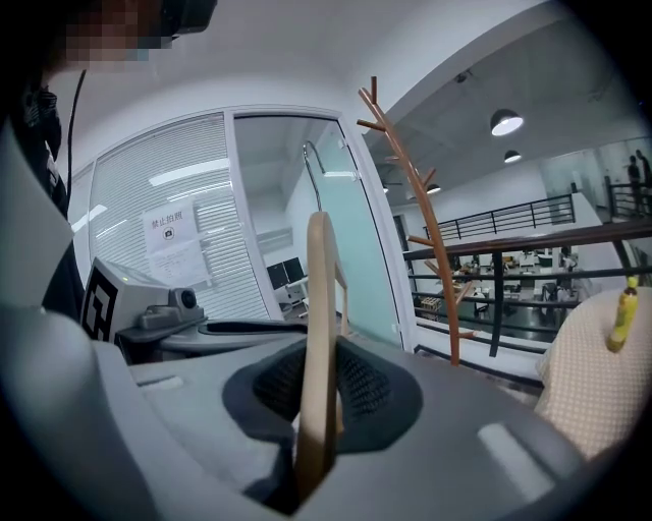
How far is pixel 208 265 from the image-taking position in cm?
71.9

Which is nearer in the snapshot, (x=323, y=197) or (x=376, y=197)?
(x=376, y=197)

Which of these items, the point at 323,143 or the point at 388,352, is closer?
the point at 388,352

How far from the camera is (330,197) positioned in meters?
1.734

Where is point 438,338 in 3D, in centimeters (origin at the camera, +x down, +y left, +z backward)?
(78.5, -111.5, -123.3)

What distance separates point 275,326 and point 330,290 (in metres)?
0.079

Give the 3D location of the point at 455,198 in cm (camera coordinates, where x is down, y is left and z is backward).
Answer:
(-251.7, -536.0, -501.8)

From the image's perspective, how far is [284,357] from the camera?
0.239 feet

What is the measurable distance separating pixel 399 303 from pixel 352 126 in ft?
5.620

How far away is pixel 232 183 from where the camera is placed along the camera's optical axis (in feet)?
2.570

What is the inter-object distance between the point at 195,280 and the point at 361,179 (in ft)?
4.584

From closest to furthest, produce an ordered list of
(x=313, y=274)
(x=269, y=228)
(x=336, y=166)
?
(x=313, y=274) < (x=336, y=166) < (x=269, y=228)

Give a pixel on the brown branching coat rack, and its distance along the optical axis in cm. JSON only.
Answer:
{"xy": [430, 221], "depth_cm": 40.0}

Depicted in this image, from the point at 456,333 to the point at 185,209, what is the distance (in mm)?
1374

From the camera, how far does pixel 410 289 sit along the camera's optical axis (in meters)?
1.302

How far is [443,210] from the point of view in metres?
5.638

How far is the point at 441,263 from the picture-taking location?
0.407 metres

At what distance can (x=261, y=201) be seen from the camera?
12.533 ft
